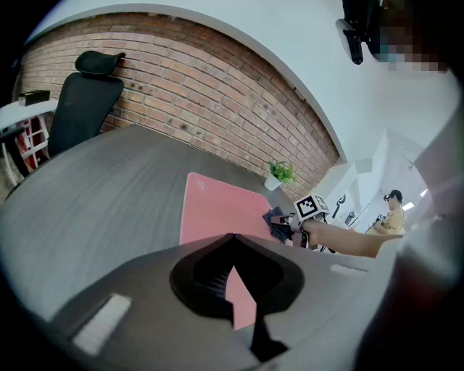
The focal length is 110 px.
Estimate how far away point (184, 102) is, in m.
0.503
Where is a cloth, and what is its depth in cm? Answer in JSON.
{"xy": [283, 232], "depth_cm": 35.5}
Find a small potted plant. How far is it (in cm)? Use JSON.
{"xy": [280, 173], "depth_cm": 68.9}
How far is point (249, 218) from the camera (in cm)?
36.5
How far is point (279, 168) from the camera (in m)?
0.685
